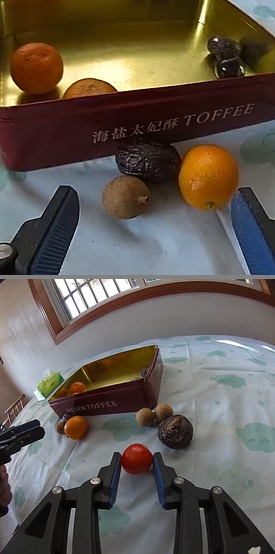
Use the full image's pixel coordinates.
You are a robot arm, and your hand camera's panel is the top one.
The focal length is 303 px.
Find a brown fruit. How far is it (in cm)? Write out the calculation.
Pixel: (126, 197)
Edges: (102, 192), (148, 202)
Span in the image = sqrt((148 - 102)^2 + (202 - 192)^2) = 47 px
True span ≈ 2.5 cm
Distance from the camera = focal length * true span / span in the image = 303 * 2.5 / 47 = 16.1 cm
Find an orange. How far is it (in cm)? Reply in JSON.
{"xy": [208, 176], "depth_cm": 15.7}
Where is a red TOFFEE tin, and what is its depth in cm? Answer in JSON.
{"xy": [153, 124], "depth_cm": 18.8}
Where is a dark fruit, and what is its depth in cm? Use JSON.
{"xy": [148, 161], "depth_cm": 16.1}
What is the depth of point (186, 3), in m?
0.34
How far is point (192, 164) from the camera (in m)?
0.16
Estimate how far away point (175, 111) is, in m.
0.19
